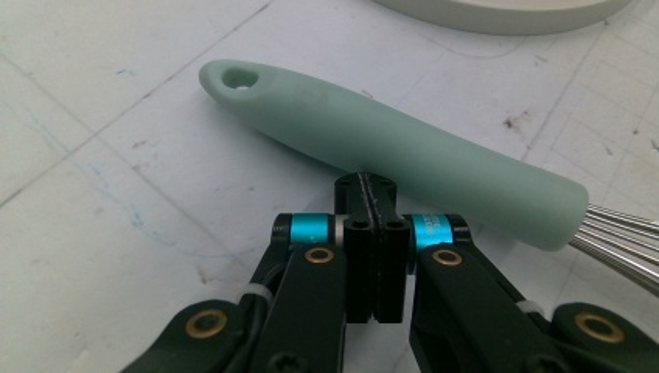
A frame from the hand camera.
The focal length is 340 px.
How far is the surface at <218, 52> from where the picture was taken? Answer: 140 mm.
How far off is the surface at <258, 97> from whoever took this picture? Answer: 112 mm.
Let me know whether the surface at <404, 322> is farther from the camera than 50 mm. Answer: Yes.
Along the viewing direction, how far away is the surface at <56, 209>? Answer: 110 mm.
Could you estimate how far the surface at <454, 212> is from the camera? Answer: 98 mm.
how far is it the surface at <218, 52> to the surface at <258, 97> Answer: 45 mm.
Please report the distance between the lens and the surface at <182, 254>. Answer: 107 mm.
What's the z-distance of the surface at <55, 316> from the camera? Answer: 98 mm.
